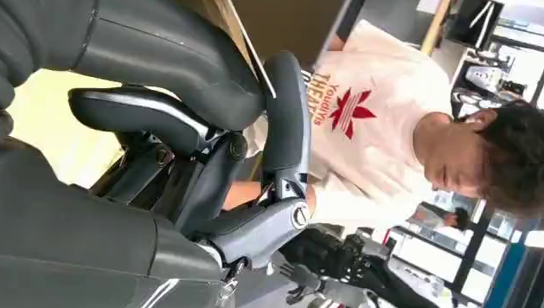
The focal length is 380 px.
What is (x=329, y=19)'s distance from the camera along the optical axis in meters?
0.29

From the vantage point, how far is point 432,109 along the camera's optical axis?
82.3 cm

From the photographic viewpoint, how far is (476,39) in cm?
287.3

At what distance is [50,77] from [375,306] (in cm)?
170.2

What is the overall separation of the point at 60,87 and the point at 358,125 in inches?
26.00

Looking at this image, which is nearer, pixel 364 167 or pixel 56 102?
pixel 56 102

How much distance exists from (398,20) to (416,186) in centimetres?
241.6

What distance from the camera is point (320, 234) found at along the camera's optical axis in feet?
6.92

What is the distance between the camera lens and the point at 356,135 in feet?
2.90

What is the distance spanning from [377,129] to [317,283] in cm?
122.0

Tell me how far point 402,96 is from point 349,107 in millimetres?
124

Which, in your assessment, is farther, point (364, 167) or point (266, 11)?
point (364, 167)

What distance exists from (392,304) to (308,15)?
1712 mm

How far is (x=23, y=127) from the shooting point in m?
0.35

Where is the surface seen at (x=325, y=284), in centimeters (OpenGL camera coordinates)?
(26.0, -63.2, -184.1)

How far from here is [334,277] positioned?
74.10 inches

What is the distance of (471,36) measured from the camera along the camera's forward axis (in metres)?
2.87

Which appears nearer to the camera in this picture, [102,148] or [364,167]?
[102,148]

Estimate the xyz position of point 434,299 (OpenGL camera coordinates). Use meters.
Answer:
(0.756, -0.677, -1.754)

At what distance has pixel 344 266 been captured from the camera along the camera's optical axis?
192.5 cm

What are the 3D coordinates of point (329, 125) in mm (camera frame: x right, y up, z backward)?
(143, 72, -921)
